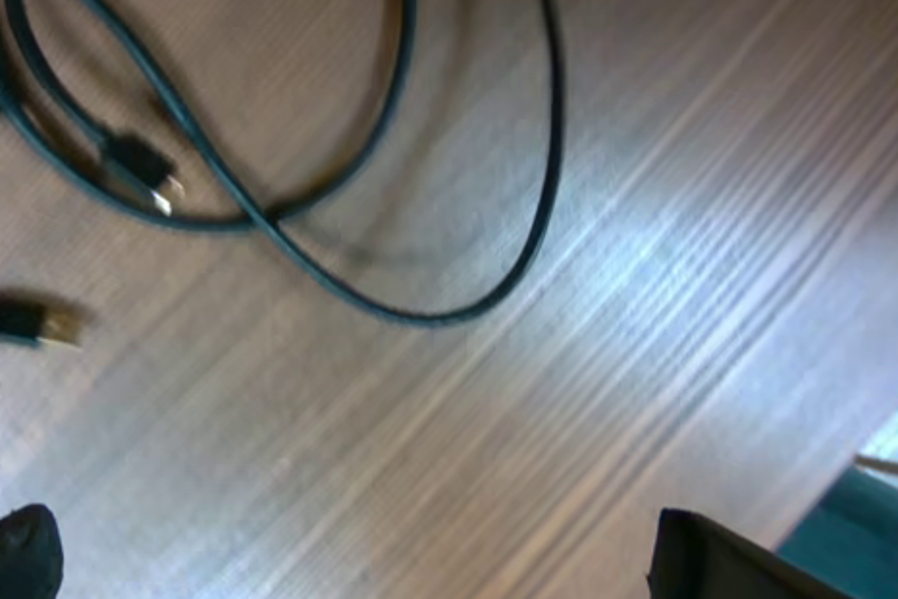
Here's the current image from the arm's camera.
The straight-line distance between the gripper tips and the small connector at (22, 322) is 0.178m.
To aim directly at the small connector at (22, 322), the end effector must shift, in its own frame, down.
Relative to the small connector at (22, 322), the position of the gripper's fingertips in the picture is lower.
